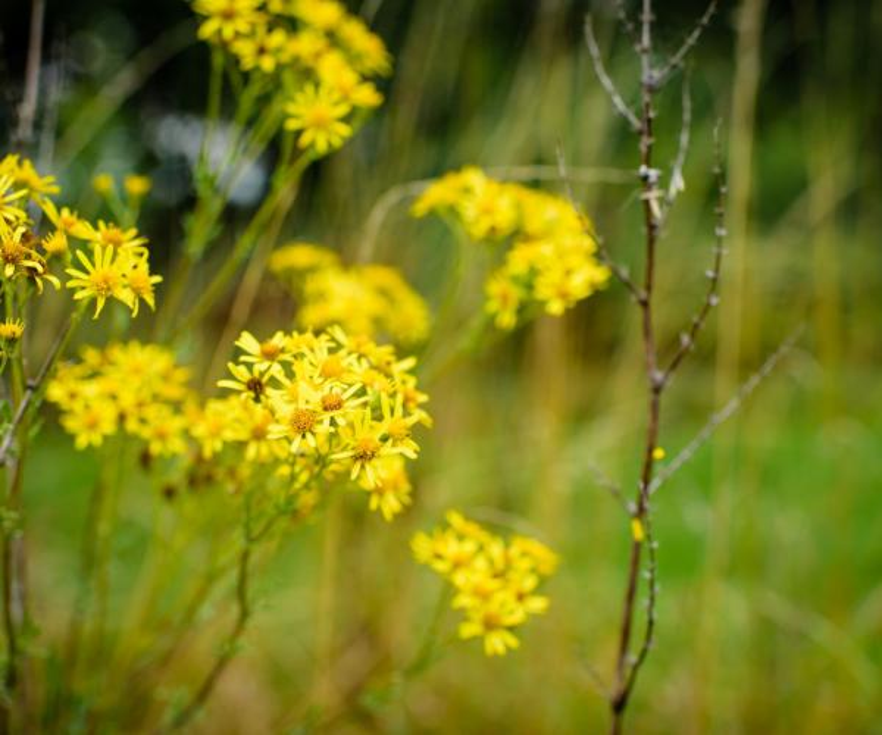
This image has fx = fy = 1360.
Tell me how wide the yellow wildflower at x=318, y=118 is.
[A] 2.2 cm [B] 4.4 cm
[A]
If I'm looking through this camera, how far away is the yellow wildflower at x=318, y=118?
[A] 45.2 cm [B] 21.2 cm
[A]
